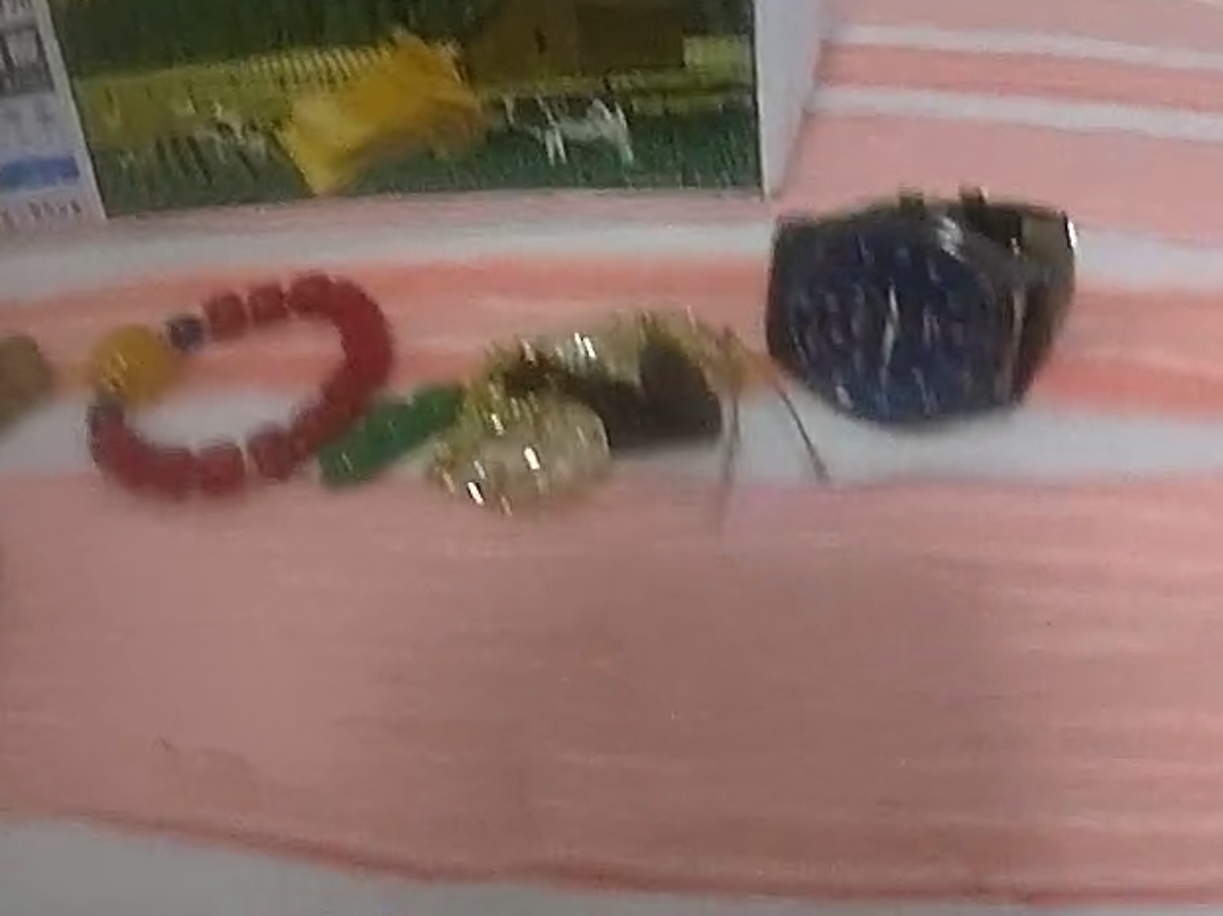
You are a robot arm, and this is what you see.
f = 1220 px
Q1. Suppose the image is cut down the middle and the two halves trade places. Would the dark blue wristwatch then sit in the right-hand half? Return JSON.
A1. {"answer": "no"}

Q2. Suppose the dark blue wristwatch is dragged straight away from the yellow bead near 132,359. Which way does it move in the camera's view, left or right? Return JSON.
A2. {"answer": "right"}

